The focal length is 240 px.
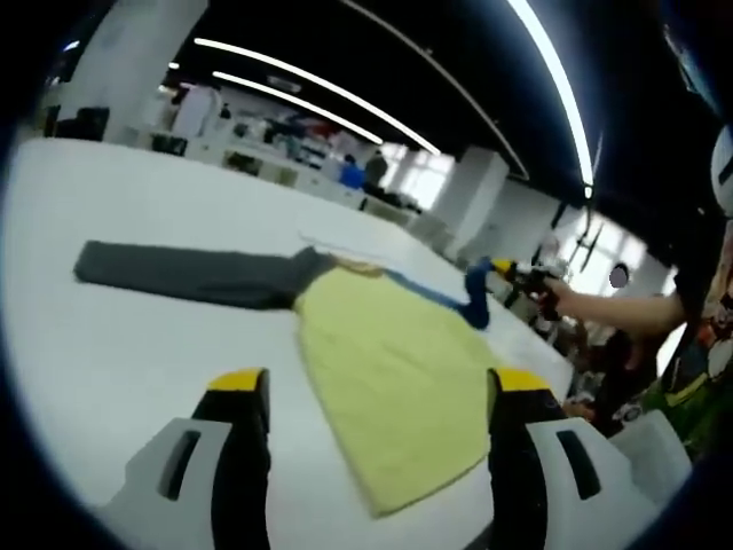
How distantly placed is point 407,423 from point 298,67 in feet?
17.42

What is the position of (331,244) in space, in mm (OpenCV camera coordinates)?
(-107, -58, 569)

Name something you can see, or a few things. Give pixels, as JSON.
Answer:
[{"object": "white table", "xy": [103, 367]}, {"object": "pale flat sheet", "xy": [344, 243]}]

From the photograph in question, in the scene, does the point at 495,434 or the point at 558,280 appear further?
the point at 558,280

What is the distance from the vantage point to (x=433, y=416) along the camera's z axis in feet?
0.72

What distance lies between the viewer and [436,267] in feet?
2.92

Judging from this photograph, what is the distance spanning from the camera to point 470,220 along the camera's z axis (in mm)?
4192

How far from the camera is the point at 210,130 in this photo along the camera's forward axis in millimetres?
1517

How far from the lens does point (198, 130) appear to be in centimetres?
145.2

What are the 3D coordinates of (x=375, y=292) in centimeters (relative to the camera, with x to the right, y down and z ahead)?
(-0.3, 4.2, 43.3)

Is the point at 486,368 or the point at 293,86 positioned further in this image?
the point at 293,86

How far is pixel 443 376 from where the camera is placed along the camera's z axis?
294 mm

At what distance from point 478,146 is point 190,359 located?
5189mm

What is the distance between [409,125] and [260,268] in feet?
18.81

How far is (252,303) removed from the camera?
255 mm

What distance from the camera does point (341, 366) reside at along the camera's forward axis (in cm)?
23.7

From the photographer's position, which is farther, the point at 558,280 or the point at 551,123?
the point at 551,123

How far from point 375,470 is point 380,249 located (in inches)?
25.39
